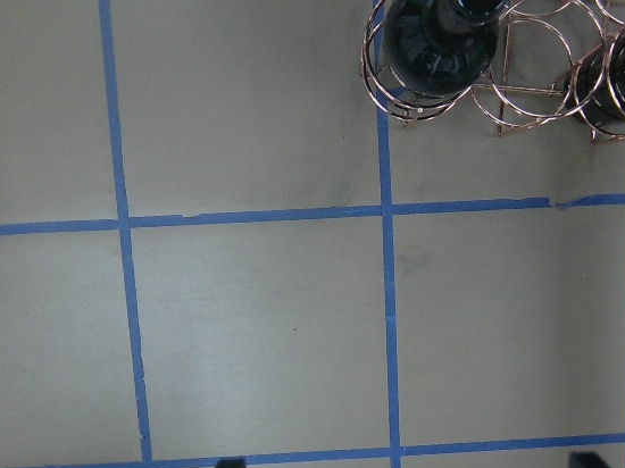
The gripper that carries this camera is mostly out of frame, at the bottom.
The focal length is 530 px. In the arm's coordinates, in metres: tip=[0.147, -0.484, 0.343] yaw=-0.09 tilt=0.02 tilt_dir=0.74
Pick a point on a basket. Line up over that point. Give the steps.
Basket: at (522, 68)
Where the gripper would land: (373, 306)
Offset right in the image ~ 0.140 m
Offset up in the image ~ 0.217 m
Image right, in the arm's axes = (cos(yaw), sin(yaw)) = (cos(-0.09), sin(-0.09)) = (0.996, -0.090)
Image up, in the arm's axes = (-sin(yaw), cos(yaw)) = (0.090, 0.996)
Move = offset right * image right + offset up * image up = 0.140 * (0.996, -0.090) + 0.217 * (0.090, 0.996) = (0.159, 0.204) m
Target = tip + move = (0.147, -0.484) + (0.159, 0.204) = (0.306, -0.280) m
Length of the move = sqrt(0.159**2 + 0.204**2) = 0.259 m
Already lined up (within 0.02 m)? 0.259 >= 0.02, so no
